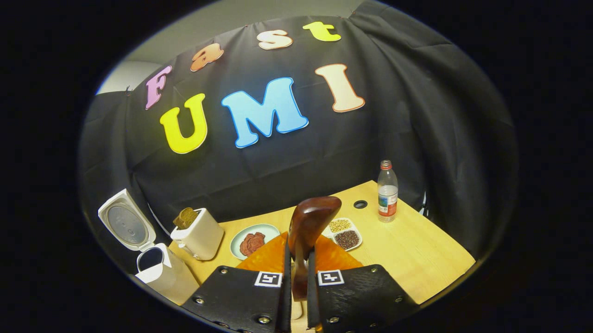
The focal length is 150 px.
Depth reading at the spot at pixel (x=228, y=204)?
A. 0.354 meters
B. 0.250 meters
C. 0.708 meters
D. 0.501 meters
-> C
How far is the spot at pixel (x=373, y=247) from me, looking through this camera?
A. 0.628 meters
B. 0.311 meters
-> B
How far is the spot at pixel (x=315, y=131) from me, looking through this camera?
A. 0.625 meters
B. 0.888 meters
C. 1.262 meters
D. 1.793 meters
-> A
What's the as-the-crow-flies distance from the spot at pixel (x=243, y=77) to the spot at pixel (x=228, y=204)?
A. 0.740 meters
B. 1.398 meters
-> A
Guess how far the spot at pixel (x=243, y=77) is from the lens.
A. 1.655 meters
B. 0.541 meters
C. 2.895 meters
D. 0.946 meters
-> B
Roughly how far is the spot at pixel (x=236, y=117) from the spot at pixel (x=315, y=131) in the actual scene?
A. 0.363 meters
B. 0.233 meters
C. 0.149 meters
-> A
If I'm looking through this camera, how far away is the spot at pixel (x=343, y=274)?
A. 0.028 meters
B. 0.014 meters
C. 0.058 meters
D. 0.120 meters
-> C
